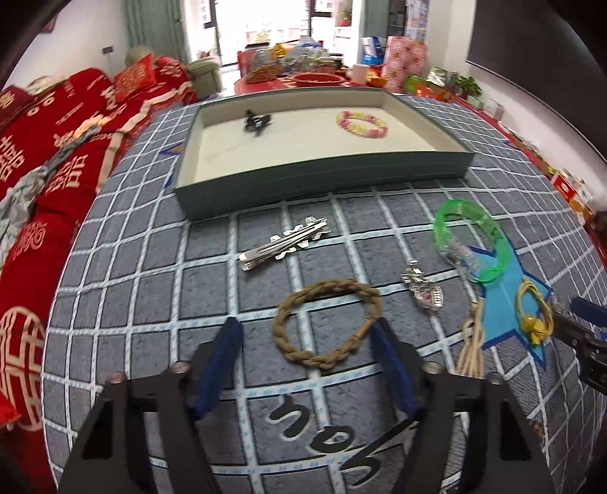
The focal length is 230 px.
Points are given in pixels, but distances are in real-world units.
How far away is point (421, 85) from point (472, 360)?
2593 mm

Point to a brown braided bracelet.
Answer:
(292, 308)

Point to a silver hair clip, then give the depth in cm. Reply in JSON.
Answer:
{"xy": [285, 247], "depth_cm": 15.0}

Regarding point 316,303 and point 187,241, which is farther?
point 187,241

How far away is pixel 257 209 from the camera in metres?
0.174

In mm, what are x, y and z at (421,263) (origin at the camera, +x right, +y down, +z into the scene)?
(79, 2, 147)

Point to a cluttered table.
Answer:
(296, 72)

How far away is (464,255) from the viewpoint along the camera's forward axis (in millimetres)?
137

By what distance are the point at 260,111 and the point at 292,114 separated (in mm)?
47

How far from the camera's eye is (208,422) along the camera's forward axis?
0.092m

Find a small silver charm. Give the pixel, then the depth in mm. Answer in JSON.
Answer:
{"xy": [424, 292], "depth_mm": 131}

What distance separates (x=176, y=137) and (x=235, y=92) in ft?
2.354

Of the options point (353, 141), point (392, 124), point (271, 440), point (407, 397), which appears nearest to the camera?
point (407, 397)

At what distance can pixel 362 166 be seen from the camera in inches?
6.63

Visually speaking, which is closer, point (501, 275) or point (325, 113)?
point (501, 275)

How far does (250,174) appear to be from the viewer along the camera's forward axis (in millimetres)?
148

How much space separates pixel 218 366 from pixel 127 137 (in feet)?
3.899

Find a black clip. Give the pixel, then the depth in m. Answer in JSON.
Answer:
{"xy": [257, 121], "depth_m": 0.239}

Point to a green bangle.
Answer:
(493, 227)

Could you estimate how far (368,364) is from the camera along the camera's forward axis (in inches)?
4.37

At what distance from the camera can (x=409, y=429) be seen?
0.089 metres

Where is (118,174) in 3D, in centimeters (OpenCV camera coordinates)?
(-25.1, -11.4, 22.4)

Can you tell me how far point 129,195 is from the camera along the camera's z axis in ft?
0.648
